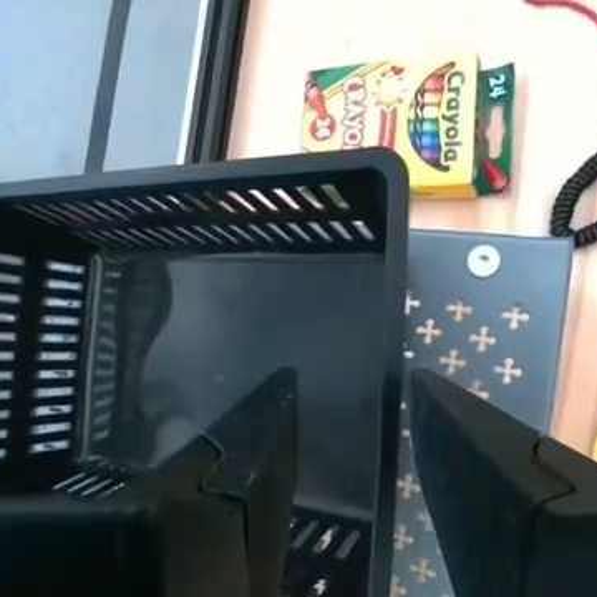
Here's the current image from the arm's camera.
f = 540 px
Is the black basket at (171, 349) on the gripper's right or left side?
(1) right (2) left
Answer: (2)
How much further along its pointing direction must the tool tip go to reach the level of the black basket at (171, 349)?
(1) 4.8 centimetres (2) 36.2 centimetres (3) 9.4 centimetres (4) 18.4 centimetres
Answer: (3)
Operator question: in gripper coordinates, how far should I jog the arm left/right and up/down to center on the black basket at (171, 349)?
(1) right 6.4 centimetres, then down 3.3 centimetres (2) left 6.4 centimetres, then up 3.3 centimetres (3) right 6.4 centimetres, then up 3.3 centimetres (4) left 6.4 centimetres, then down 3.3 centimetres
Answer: (4)
